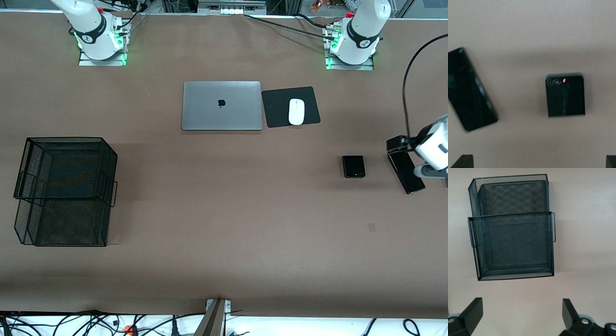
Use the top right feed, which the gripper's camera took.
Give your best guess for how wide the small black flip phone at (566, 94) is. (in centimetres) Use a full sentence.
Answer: To grasp the small black flip phone at (566, 94), the gripper must open about 7.1 cm.
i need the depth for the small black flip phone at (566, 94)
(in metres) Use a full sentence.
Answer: From the viewpoint of this photo, the small black flip phone at (566, 94) is 0.416 m away.
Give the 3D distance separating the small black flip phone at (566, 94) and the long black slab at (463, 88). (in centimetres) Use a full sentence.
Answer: Measured point to point, the small black flip phone at (566, 94) and the long black slab at (463, 88) are 19.3 cm apart.
